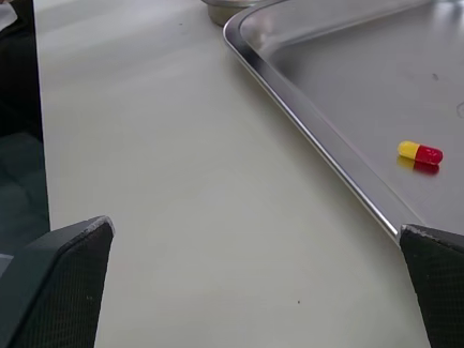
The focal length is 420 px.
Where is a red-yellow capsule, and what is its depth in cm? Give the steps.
Position in the image: (412, 150)
Endpoints: (399, 147), (441, 159)
Span in the image = sqrt((441 - 399)^2 + (159 - 147)^2) = 44 px
True span ≈ 1.9 cm
Depth = focal length * true span / span in the image = 420 * 1.9 / 44 = 18.1 cm
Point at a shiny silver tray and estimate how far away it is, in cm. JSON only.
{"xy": [414, 50], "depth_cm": 26.6}
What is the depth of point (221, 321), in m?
0.154
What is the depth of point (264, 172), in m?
0.206
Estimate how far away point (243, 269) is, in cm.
16.8
